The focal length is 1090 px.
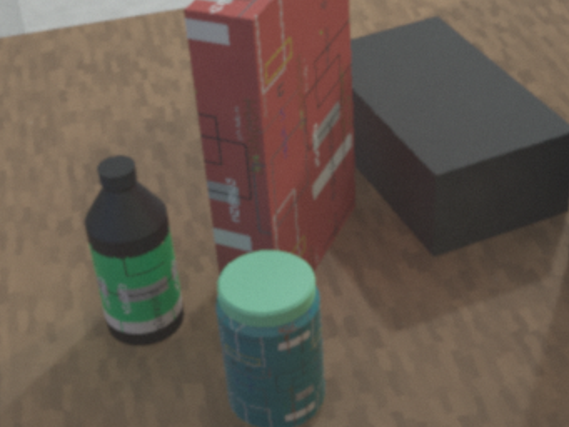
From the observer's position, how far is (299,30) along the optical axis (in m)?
0.843

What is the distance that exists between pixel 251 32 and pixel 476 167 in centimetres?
28.0

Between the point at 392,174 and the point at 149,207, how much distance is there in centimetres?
26.5

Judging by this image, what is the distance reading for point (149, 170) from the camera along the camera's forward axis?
3.723 ft

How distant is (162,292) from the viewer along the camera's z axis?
35.66 inches

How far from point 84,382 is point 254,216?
19.9 centimetres

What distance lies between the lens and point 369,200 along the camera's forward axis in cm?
107.0

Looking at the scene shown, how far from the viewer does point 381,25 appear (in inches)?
53.10

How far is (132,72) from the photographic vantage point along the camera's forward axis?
1.298m

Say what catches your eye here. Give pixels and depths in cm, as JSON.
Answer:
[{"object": "jar", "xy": [271, 339], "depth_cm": 78.0}, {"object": "box", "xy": [277, 92], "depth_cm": 82.9}, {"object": "bottle", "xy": [132, 257], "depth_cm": 87.1}]

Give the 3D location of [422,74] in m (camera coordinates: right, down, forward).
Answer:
(0.136, -0.137, 1.073)

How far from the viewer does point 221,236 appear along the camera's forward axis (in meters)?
0.906

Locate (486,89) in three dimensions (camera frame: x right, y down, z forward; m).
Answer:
(0.192, -0.119, 1.043)

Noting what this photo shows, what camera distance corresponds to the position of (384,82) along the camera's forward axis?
1.065m
